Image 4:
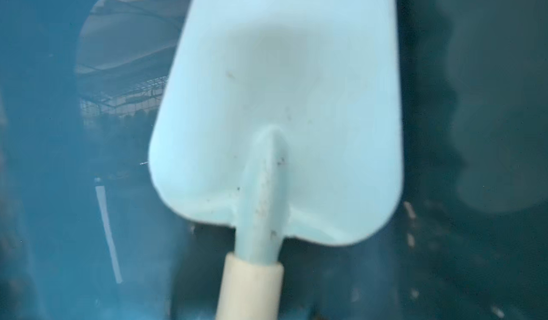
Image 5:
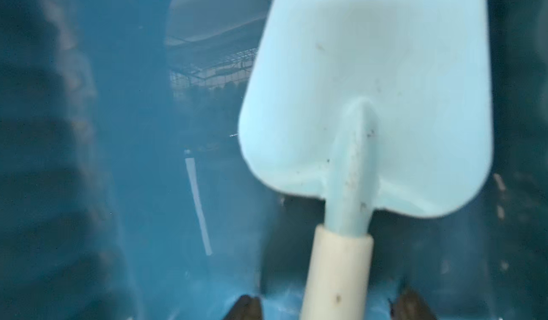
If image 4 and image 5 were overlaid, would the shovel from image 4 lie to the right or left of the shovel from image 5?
left
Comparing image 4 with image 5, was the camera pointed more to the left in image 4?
no
